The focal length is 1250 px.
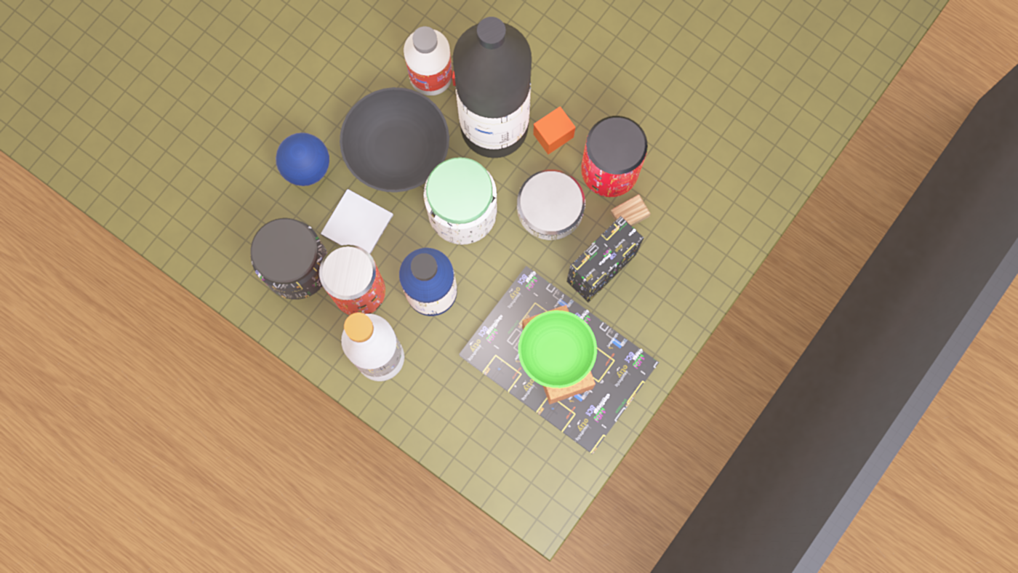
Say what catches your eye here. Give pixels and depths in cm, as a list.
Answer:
- box (604,259): 148.5 cm
- jar (288,257): 148.3 cm

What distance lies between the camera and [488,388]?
5.087 ft

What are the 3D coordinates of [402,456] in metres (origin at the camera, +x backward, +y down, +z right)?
(-2.290, 0.310, -0.195)

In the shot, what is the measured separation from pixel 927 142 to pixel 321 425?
1.27 meters

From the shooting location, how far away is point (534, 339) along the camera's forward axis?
4.876 feet

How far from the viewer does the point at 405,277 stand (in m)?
1.46

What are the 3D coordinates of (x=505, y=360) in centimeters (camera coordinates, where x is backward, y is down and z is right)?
(-154.6, 9.1, -0.5)

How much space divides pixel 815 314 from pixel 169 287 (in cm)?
121.1

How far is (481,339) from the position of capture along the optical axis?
5.089 feet

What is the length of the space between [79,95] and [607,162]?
695mm

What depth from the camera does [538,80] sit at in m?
1.63

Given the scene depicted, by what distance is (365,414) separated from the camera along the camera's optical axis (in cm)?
154.4

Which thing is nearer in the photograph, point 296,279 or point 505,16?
point 296,279

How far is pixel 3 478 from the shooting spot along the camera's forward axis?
228.1 centimetres

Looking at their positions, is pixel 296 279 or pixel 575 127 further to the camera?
pixel 575 127

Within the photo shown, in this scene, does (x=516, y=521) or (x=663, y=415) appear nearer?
(x=516, y=521)

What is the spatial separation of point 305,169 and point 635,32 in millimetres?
469

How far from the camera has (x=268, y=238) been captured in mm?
1487
